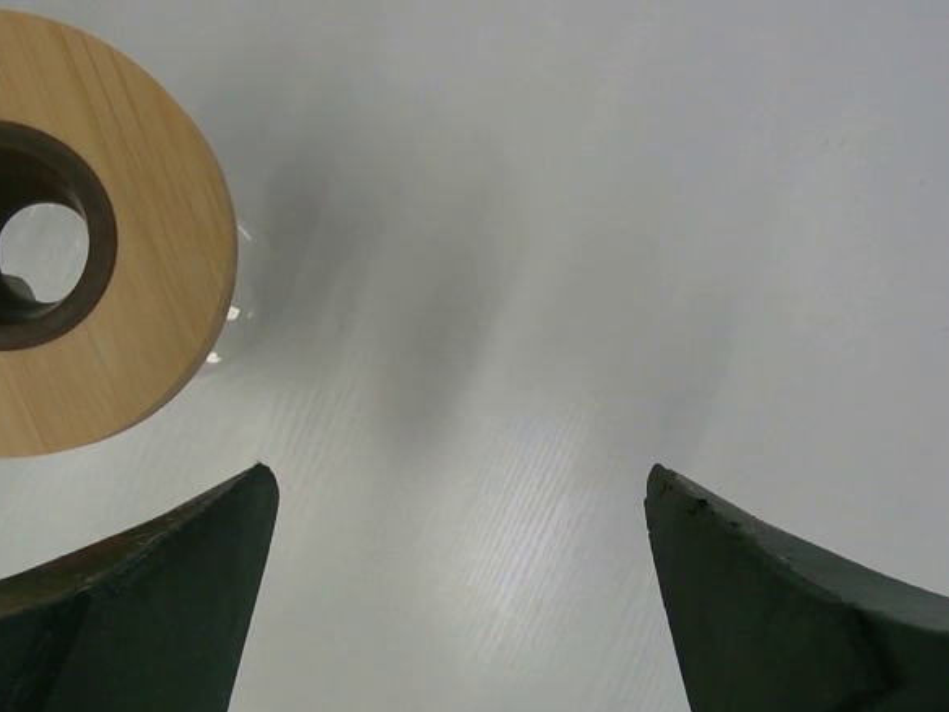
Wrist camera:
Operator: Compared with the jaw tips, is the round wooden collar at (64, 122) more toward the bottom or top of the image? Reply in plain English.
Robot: The round wooden collar at (64, 122) is nearer the top of the image than the jaw tips.
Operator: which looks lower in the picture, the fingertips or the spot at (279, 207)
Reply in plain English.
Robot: In the picture, the fingertips appear lower than the spot at (279, 207).
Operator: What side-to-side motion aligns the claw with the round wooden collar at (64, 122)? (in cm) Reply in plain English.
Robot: My estimate is 10.8 cm left.
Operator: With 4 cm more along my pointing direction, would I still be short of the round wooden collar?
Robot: Yes.
